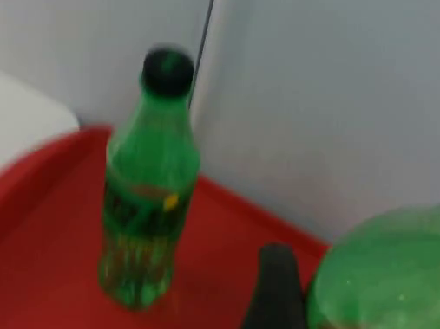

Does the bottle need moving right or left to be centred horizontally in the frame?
right
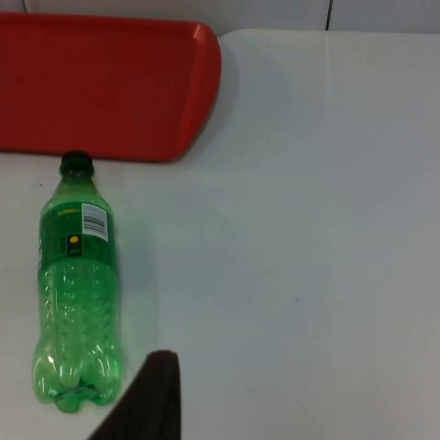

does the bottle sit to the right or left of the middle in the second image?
left
